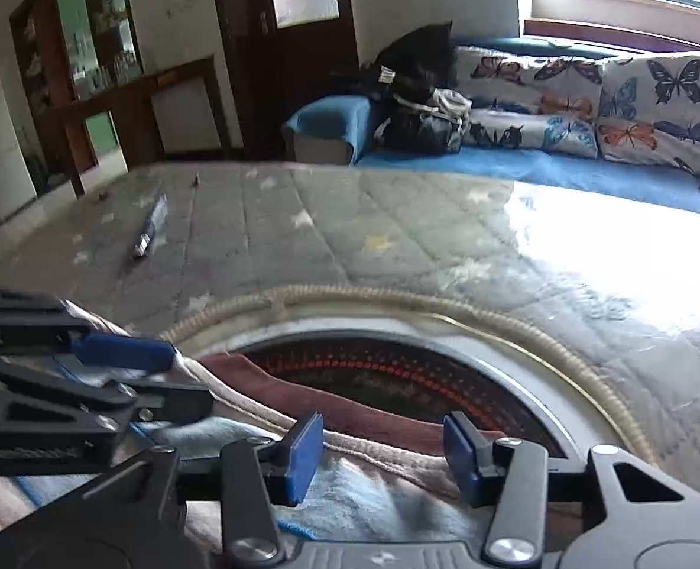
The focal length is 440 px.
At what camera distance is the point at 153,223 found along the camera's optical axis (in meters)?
0.406

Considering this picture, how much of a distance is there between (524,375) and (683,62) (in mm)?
1633

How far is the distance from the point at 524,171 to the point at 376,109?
526 millimetres

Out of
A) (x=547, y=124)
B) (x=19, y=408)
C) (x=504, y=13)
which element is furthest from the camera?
(x=504, y=13)

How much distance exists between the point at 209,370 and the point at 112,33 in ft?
11.980

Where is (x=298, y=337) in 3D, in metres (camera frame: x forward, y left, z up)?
(0.249, 0.029, -0.030)

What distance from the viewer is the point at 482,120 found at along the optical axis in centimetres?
142.4

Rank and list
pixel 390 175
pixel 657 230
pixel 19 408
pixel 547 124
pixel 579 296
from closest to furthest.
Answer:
1. pixel 19 408
2. pixel 579 296
3. pixel 657 230
4. pixel 390 175
5. pixel 547 124

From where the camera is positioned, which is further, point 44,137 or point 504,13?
point 44,137

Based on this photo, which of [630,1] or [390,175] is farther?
[630,1]

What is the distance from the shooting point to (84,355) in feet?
0.598

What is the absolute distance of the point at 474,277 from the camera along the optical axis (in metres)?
0.265

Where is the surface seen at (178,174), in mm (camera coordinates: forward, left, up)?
(554, 234, 151)

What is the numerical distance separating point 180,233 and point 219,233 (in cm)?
4.6

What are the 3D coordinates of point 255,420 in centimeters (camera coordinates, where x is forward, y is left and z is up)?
(19.1, 4.4, -6.1)

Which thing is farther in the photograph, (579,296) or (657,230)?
(657,230)

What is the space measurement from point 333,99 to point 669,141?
46.50 inches

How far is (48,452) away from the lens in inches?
4.37

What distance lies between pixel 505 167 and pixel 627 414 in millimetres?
1197

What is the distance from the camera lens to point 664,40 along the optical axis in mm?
1409

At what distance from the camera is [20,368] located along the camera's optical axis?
130 millimetres

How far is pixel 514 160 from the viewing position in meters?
1.280

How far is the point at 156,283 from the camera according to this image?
1.056 feet
